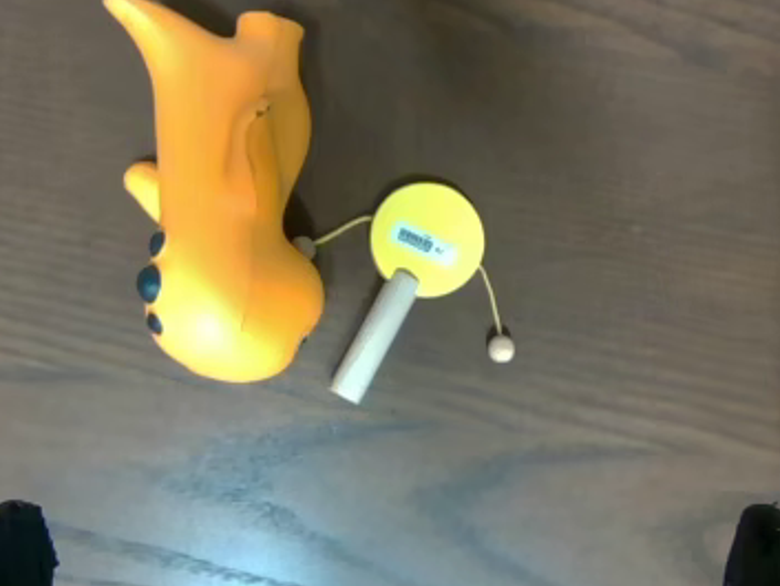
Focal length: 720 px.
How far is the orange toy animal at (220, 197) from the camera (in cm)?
26.6
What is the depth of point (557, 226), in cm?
32.7
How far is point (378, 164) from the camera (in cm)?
32.4
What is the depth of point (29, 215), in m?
0.313
